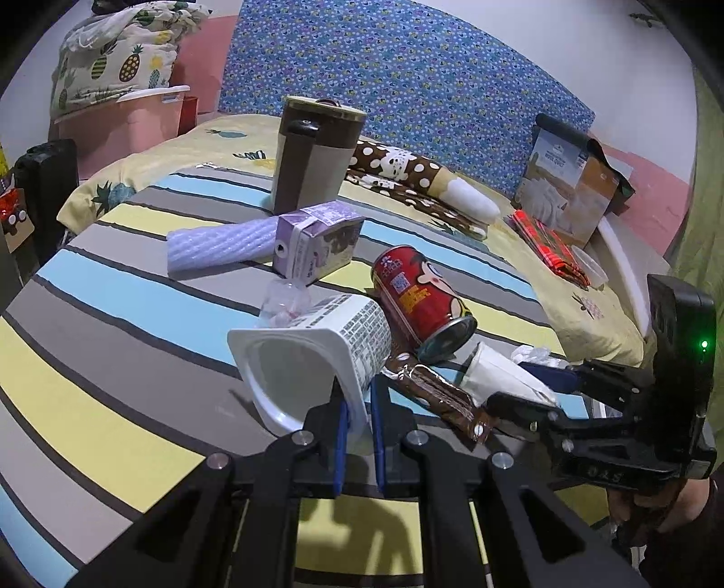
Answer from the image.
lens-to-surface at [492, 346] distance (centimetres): 24.2
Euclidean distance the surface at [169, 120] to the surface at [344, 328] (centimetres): 115.2
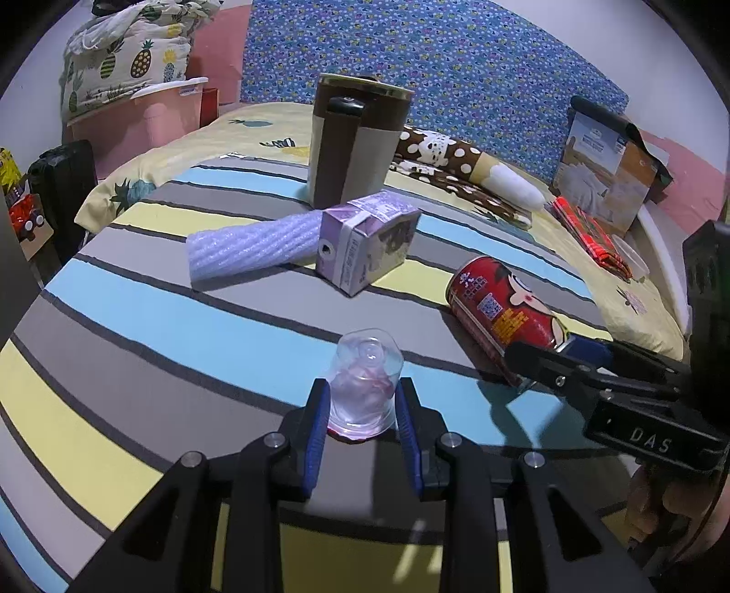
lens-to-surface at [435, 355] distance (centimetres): 17.2
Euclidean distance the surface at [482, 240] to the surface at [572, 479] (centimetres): 26.4
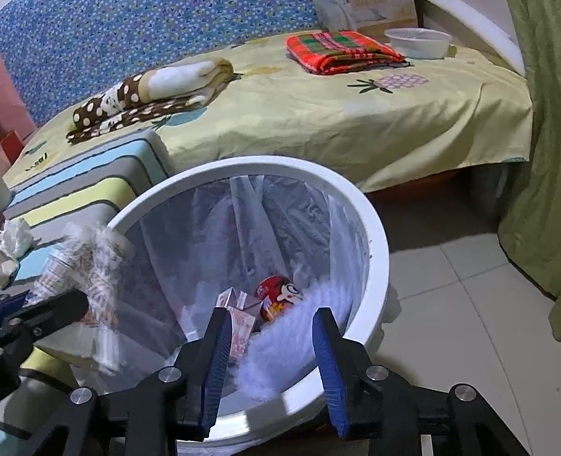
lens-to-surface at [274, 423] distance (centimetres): 11.0
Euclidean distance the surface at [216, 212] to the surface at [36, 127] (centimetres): 173.4
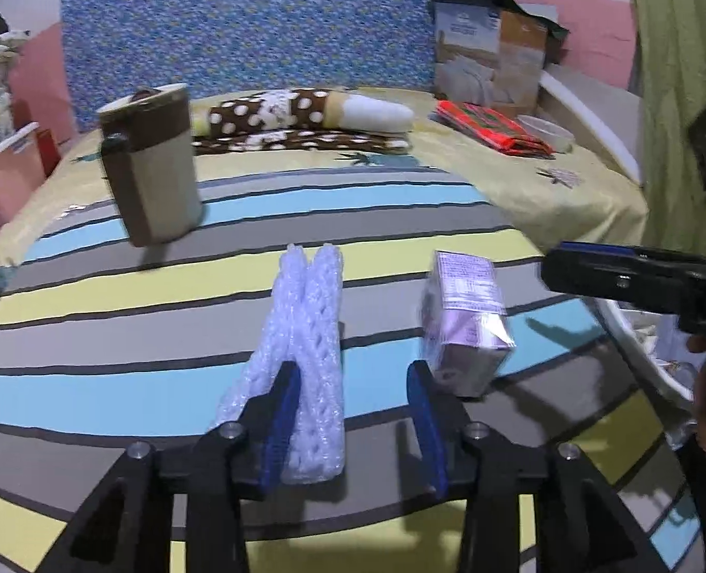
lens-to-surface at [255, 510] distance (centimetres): 11.7
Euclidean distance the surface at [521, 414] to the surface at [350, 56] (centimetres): 141.3
